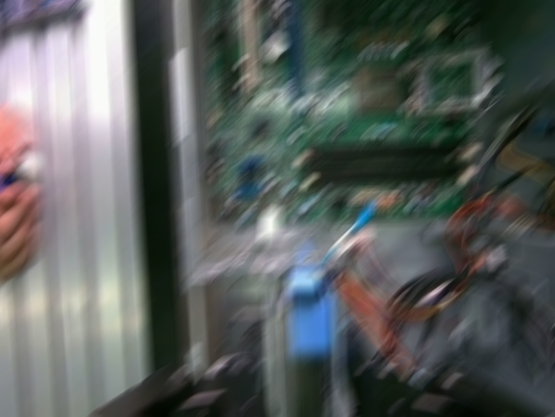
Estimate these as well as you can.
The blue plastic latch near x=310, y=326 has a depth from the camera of 187 mm.
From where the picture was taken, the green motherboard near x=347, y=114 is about 318 mm away.
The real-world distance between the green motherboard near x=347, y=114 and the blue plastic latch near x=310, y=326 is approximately 207 mm.
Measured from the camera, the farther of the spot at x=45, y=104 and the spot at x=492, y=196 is the spot at x=45, y=104.
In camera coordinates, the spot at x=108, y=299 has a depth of 351 mm.
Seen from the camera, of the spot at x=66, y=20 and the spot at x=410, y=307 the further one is the spot at x=66, y=20.
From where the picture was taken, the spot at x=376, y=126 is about 318 mm away.
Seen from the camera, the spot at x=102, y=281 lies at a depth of 350 mm.
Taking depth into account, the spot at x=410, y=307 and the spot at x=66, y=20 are 423 mm apart.
